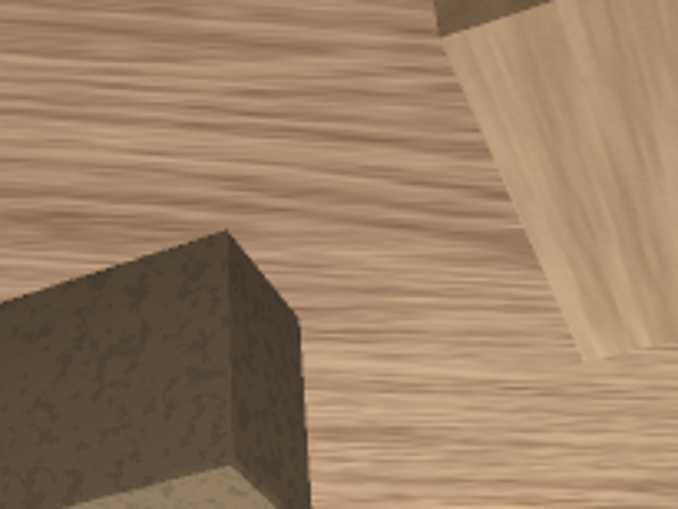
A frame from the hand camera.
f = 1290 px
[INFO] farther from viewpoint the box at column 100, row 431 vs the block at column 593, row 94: The box
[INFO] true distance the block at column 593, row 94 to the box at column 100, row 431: 9 cm
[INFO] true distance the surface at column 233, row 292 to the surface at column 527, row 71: 7 cm
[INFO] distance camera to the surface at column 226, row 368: 19 cm
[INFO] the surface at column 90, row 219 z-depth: 20 cm
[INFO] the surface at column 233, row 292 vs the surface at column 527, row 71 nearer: The surface at column 527, row 71
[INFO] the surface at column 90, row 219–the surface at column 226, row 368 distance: 3 cm
